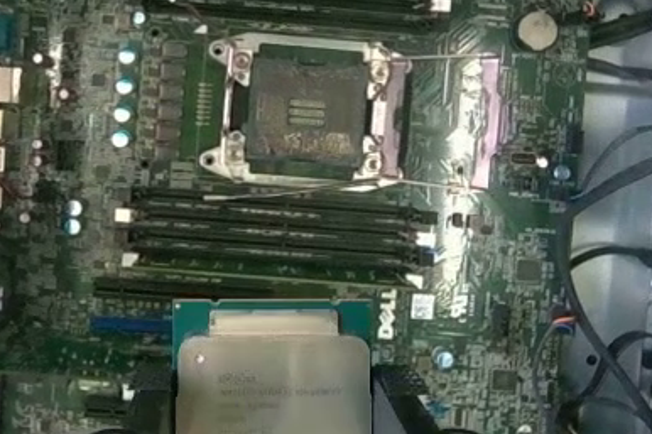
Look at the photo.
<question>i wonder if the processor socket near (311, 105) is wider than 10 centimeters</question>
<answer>no</answer>
